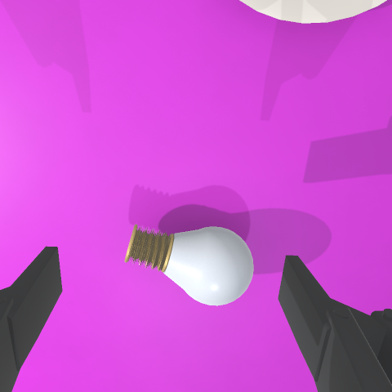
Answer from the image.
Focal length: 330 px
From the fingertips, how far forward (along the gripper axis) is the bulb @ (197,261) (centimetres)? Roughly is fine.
5 centimeters more.
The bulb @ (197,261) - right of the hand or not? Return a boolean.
True
